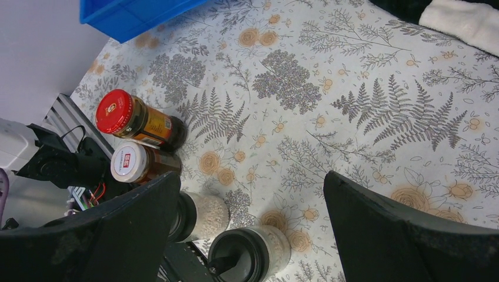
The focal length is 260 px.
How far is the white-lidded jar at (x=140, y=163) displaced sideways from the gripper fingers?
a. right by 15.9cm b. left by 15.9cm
b. left by 15.9cm
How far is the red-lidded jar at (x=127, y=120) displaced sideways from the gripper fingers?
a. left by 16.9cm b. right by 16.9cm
a. left by 16.9cm
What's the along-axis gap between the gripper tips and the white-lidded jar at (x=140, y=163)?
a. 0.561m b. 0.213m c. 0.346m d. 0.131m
d. 0.131m
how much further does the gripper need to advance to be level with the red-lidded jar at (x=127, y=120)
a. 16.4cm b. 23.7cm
a. 16.4cm
